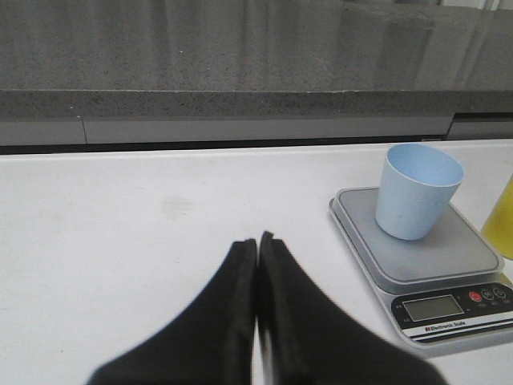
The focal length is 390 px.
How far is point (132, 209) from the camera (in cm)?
48.0
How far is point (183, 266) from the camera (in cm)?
41.4
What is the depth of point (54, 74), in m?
0.546
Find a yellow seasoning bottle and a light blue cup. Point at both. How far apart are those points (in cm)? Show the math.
Yellow seasoning bottle: at (498, 228), depth ≈ 46.0 cm
Light blue cup: at (425, 164), depth ≈ 41.4 cm
Gap in the image plane ≈ 12.8 cm
Depth gap = 46.0 − 41.4 = 4.6 cm
Total distance = √(gap in the image plane² + depth gap²) = √(12.8² + 4.6²) = 13.6 cm
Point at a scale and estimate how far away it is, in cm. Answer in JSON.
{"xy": [442, 289], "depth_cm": 38.7}
